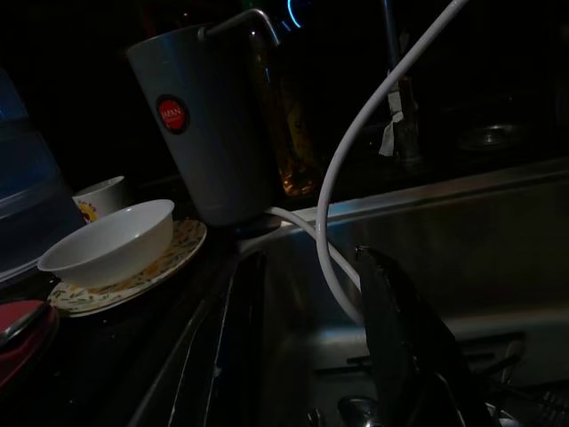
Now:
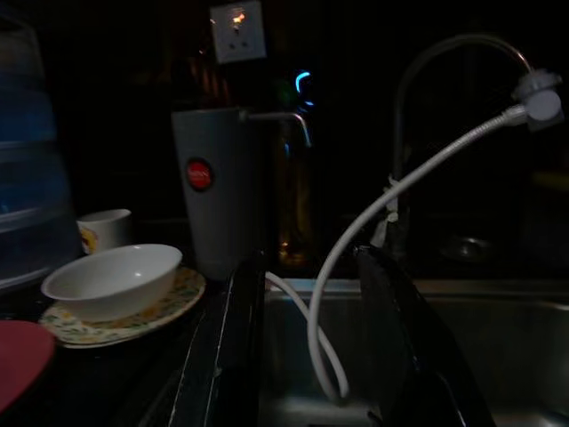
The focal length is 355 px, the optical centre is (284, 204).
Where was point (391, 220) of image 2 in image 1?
[396, 120]
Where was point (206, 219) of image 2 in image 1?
[193, 162]
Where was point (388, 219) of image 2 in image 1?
[394, 120]
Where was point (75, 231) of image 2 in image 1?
[75, 209]
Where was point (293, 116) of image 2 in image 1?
[252, 13]
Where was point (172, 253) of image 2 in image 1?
[165, 205]
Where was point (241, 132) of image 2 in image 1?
[205, 55]
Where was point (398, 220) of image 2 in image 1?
[404, 118]
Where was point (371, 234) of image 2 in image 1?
[379, 144]
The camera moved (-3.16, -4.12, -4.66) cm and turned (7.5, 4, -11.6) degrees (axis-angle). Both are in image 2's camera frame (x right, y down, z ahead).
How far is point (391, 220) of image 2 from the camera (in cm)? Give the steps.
Match in image 1: (396, 120)
Lens distortion: small
With the camera's turn undone = (396, 120) rotated by (-7.5, -4, 11.6) degrees = (377, 189)
Parallax in y = 189 - 220 = -31 px
Pixels from centre = 189 - 204 = -15 px
Depth = (focal length × move down - pixels from centre × move ahead) / parallax = (355 × (-4.12) - (-15) × (-4.66)) / (-31) = (-1462.6 - 69.9) / (-31) = -1532.5 / (-31) = 49.4 cm
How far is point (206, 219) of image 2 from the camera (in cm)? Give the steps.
Match in image 1: (193, 162)
Lens distortion: small
With the camera's turn undone = (193, 162) rotated by (-7.5, -4, 11.6) degrees = (173, 188)
Parallax in x = 173 - 206 = -33 px
Pixels from centre = 173 - 284 = -111 px
Depth = (focal length × move right - pixels from centre × move ahead) / parallax = (355 × (-3.16) - (-111) × (-4.66)) / (-33) = (-1121.8 - 517.26) / (-33) = -1639.06 / (-33) = 49.7 cm
